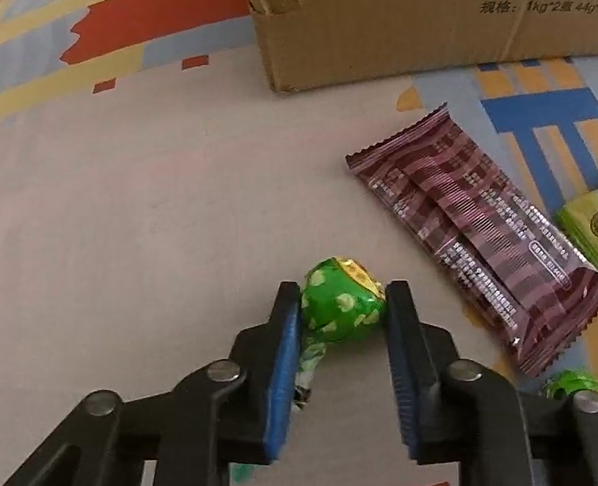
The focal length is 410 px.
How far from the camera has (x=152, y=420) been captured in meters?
0.076

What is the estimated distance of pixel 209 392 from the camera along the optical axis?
0.077m

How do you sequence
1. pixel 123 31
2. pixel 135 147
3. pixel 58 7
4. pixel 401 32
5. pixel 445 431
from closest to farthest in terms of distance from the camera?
pixel 445 431
pixel 401 32
pixel 135 147
pixel 123 31
pixel 58 7

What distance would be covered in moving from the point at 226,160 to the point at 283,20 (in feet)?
0.188

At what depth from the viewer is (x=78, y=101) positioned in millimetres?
181

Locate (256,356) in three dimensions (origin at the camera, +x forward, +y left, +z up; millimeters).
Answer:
(91, 10, -26)

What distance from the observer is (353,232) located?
0.138 meters

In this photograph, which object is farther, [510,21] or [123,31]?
[123,31]

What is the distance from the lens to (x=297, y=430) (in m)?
0.118

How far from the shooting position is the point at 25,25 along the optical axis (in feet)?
0.735

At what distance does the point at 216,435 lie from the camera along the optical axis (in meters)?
0.068

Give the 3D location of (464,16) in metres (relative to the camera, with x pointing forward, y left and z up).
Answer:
(0.126, -0.060, 0.082)

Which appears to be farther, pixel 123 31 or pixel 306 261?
pixel 123 31

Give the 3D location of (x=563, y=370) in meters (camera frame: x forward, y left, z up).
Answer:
(0.111, -0.084, -0.045)

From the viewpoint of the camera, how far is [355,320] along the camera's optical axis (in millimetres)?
110

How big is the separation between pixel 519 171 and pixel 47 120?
0.728 ft

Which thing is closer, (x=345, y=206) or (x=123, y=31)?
(x=345, y=206)

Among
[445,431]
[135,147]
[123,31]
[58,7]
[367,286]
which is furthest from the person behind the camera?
[58,7]

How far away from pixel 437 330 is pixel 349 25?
103mm

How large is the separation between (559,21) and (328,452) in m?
0.184

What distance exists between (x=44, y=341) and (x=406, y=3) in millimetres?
183

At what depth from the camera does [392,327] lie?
10.6cm

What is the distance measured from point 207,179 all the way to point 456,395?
0.116m
